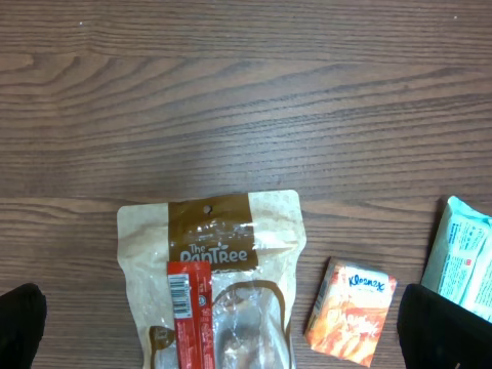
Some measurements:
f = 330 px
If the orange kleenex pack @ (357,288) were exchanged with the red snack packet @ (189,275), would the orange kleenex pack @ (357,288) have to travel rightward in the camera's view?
no

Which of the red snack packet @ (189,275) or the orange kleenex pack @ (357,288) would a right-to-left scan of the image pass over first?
the orange kleenex pack

